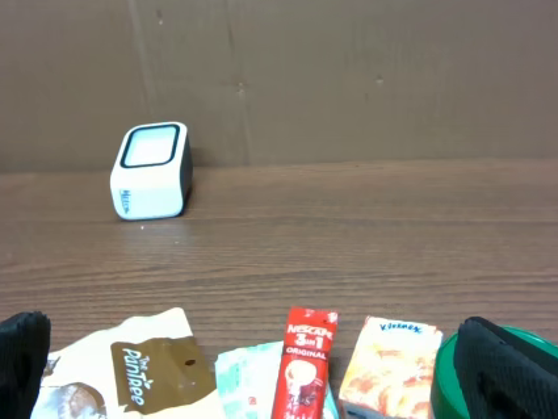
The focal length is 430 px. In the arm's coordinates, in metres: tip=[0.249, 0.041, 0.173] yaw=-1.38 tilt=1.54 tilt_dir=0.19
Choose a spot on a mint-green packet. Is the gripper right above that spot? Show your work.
Mint-green packet: pixel (247, 365)
Spot straight below the gripper: below the picture
Offset right in the picture ≈ -0.025 m
Offset up in the picture ≈ 0.131 m
Picture right, in the arm's axes = (cos(yaw), sin(yaw)) = (cos(-1.38), sin(-1.38)) = (0.190, -0.982)
Picture up, in the arm's axes = (-sin(yaw), cos(yaw)) = (0.982, 0.190)
Move = offset right · picture right + offset up · picture up = -0.025 · (0.190, -0.982) + 0.131 · (0.982, 0.190) = (0.124, 0.049) m
Goal = tip + move = (0.249, 0.041) + (0.124, 0.049) = (0.373, 0.090) m
Length of the move = √(0.124² + 0.049²) = 0.133 m
Lined up (within 0.02 m)? 0.133 ≥ 0.02, so no
